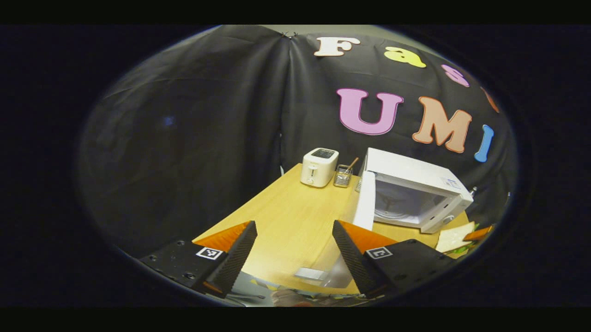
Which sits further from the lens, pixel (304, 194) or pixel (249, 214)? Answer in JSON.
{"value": "pixel (304, 194)"}
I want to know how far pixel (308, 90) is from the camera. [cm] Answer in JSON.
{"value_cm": 67.0}
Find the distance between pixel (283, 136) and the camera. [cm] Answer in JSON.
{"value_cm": 80.9}
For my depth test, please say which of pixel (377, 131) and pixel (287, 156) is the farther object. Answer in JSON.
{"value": "pixel (287, 156)"}
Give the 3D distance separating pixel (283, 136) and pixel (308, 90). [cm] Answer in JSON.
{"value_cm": 32.6}
